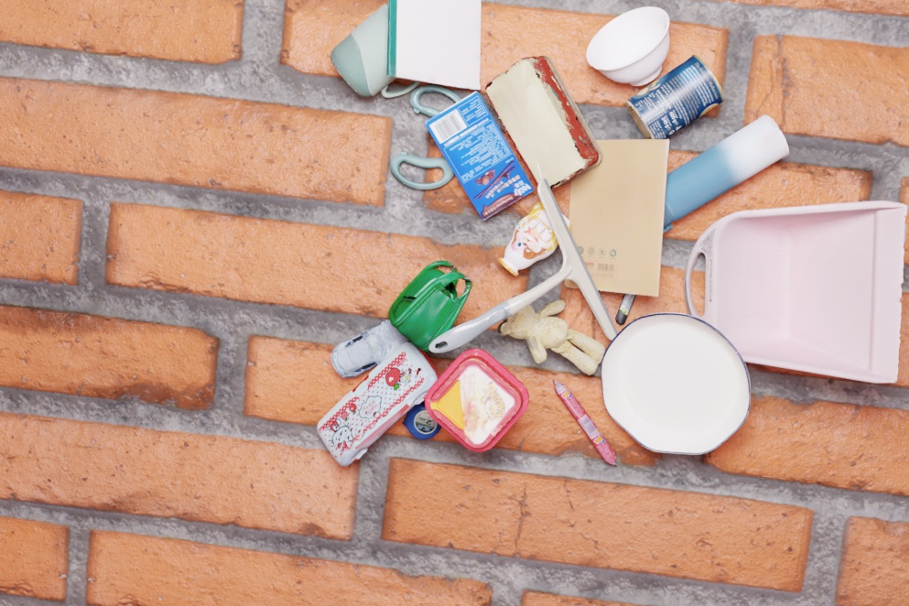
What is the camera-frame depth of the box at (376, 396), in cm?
119.0
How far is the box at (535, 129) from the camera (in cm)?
112.8
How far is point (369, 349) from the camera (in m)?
1.193
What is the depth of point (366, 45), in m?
1.111
